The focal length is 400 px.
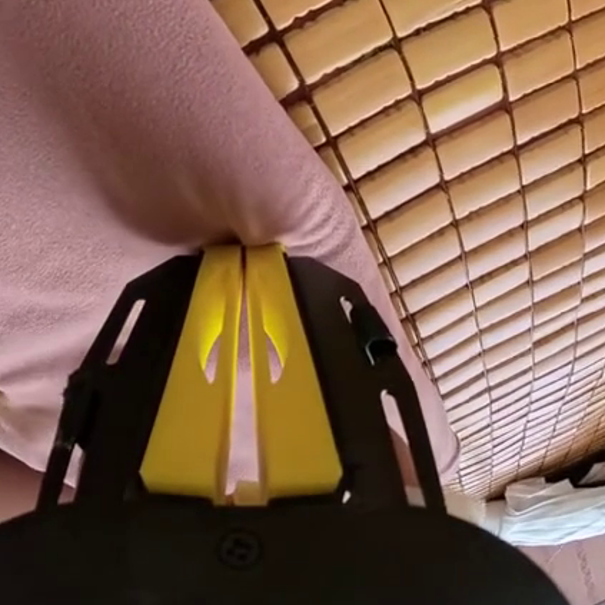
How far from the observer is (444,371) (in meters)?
0.29

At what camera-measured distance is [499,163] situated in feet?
0.59

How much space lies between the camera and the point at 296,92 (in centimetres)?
13.4

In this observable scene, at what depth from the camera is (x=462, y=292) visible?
234 mm

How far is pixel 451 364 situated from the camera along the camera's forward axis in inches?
11.31

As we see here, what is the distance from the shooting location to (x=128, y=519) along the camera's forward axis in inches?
1.97

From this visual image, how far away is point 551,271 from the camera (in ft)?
0.79
